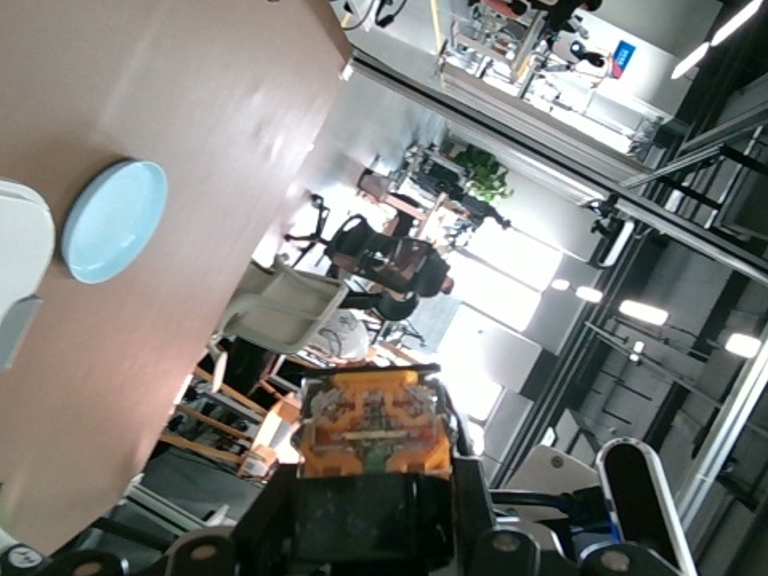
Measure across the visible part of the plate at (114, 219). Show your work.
Actual span ≈ 18.3 cm
Opposite edges: (75, 277), (151, 162)
Apparent span = sqrt((151 - 75)^2 + (277 - 162)^2) = 138 px
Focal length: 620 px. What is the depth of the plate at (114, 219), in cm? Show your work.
Depth = focal length * actual span / apparent span = 620 * 18.3 / 138 = 82.2 cm
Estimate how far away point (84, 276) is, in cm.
83.0
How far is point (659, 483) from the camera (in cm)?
29.9
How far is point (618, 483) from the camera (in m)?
0.304
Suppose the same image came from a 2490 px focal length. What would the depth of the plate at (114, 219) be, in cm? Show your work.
Depth = focal length * actual span / apparent span = 2490 * 18.3 / 138 = 330.2 cm
